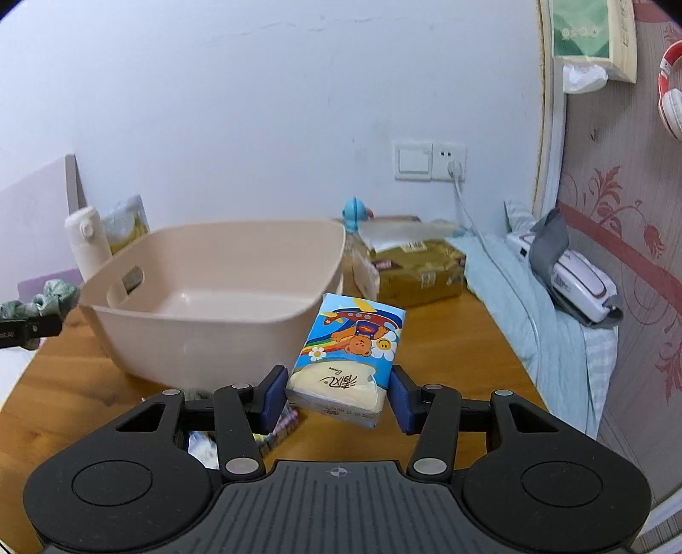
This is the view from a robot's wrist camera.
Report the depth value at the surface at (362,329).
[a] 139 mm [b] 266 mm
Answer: [a]
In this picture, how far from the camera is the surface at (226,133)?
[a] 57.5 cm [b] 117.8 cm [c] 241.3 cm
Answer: [a]
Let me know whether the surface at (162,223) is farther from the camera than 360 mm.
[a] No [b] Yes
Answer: [b]
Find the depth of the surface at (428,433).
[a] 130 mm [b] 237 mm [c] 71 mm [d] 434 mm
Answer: [c]
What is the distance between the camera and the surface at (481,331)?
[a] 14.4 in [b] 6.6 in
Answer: [a]
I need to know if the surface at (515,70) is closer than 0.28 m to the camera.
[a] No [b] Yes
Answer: [a]
